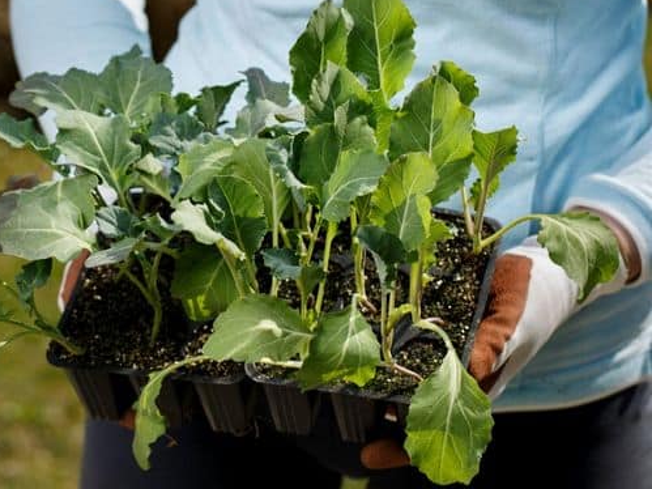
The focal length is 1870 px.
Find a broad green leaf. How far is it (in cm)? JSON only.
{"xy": [448, 424], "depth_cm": 118.0}
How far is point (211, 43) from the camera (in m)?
1.54
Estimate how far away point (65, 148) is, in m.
1.28
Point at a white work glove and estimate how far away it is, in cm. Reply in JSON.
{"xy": [525, 311], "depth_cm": 132.0}
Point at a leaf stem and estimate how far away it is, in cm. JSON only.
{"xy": [326, 260], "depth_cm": 131.5}
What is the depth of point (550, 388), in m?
1.42
